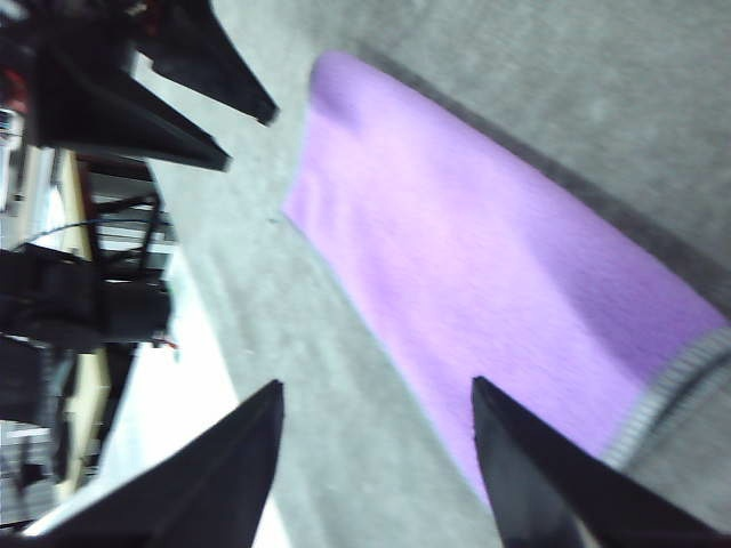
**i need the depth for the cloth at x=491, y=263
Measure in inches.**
7.9 in or so.

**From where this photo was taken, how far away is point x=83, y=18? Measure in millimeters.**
Its depth is about 220 mm.

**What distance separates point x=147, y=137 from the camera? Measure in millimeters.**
It's about 223 mm away.

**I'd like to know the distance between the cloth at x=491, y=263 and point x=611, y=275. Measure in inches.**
About 2.0 in apart.

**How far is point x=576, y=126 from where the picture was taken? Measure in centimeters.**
Its depth is about 18.5 cm.

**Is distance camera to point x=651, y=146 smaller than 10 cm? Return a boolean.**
false

